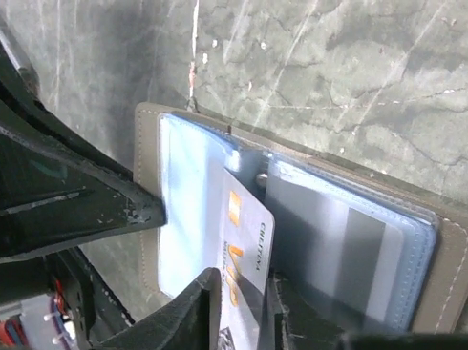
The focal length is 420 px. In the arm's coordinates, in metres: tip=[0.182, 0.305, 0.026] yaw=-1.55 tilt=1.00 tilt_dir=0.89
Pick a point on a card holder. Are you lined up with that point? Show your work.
Card holder: at (462, 234)
Spot straight below the gripper: (249, 277)
Offset right in the image ≈ 0.065 m
Offset up in the image ≈ 0.030 m
Image right, in the arm's axes = (cos(yaw), sin(yaw)) = (cos(-1.55), sin(-1.55)) = (0.021, -1.000)
Image up, in the arm's axes = (-sin(yaw), cos(yaw)) = (1.000, 0.021)
Move = offset right × image right + offset up × image up = 0.065 × (0.021, -1.000) + 0.030 × (1.000, 0.021) = (0.031, -0.064) m
Goal = tip + move = (0.182, 0.305) + (0.031, -0.064) = (0.213, 0.241) m
Length of the move = √(0.031² + (-0.064)²) = 0.071 m
Lined up (within 0.02 m)? 0.071 ≥ 0.02, so no
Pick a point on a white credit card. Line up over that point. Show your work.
White credit card: at (245, 218)
Spot straight below the gripper: (249, 277)
Offset right in the image ≈ -0.003 m
Offset up in the image ≈ 0.022 m
Image right, in the arm's axes = (cos(yaw), sin(yaw)) = (cos(-1.55), sin(-1.55)) = (0.021, -1.000)
Image up, in the arm's axes = (-sin(yaw), cos(yaw)) = (1.000, 0.021)
Move = offset right × image right + offset up × image up = -0.003 × (0.021, -1.000) + 0.022 × (1.000, 0.021) = (0.022, 0.003) m
Goal = tip + move = (0.182, 0.305) + (0.022, 0.003) = (0.204, 0.308) m
Length of the move = √(0.022² + 0.003²) = 0.022 m
Lined up to begin with (within 0.02 m)? 0.022 ≥ 0.02, so no
